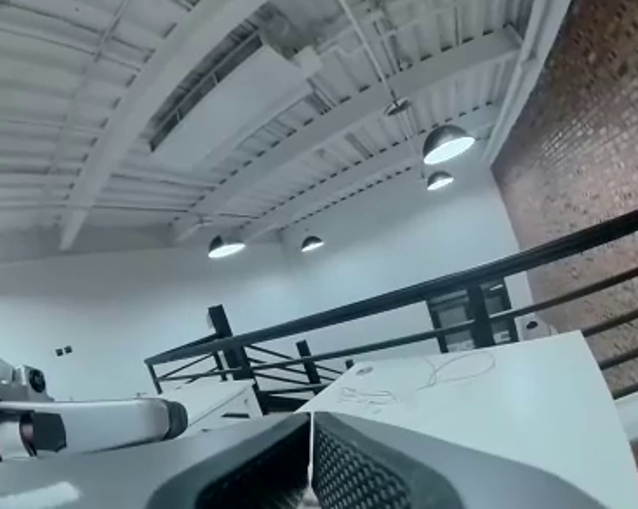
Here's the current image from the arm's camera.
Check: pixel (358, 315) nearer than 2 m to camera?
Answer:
yes
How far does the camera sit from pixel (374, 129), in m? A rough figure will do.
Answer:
About 3.7 m from the camera.
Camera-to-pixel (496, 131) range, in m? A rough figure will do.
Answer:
Its depth is about 3.6 m.
